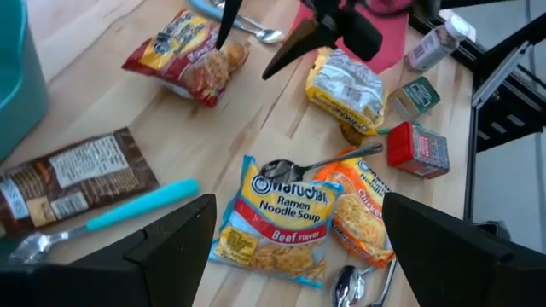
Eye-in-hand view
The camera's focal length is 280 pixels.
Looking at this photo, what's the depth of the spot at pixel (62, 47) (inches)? 12.4 inches.
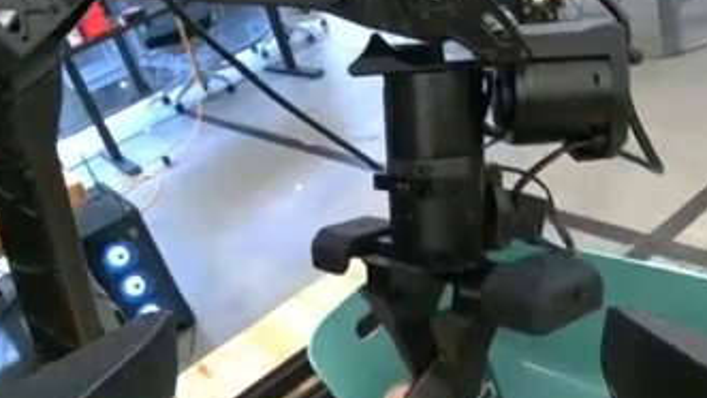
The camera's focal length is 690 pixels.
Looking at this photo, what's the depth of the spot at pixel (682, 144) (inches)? 98.7 inches.
